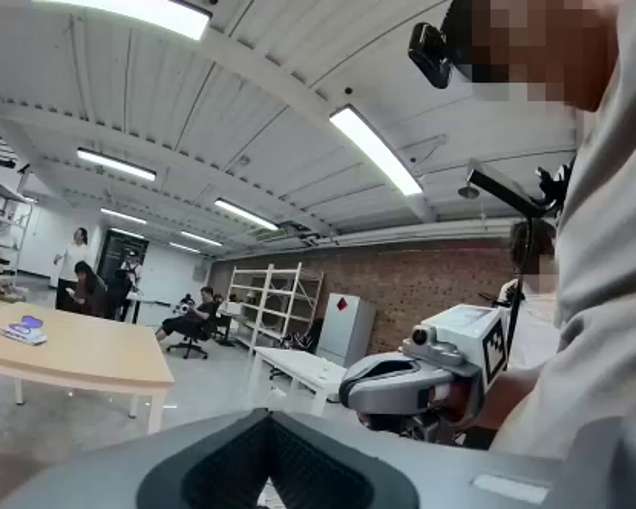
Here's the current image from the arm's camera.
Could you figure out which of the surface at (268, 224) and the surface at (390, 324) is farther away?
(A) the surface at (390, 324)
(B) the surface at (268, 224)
(B) the surface at (268, 224)
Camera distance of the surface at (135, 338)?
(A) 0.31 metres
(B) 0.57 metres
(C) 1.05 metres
(C) 1.05 metres
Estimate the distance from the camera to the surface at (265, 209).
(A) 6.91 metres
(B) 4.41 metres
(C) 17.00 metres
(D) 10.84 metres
(B) 4.41 metres
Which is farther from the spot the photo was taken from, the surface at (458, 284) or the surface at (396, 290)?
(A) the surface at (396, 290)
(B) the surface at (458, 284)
(A) the surface at (396, 290)
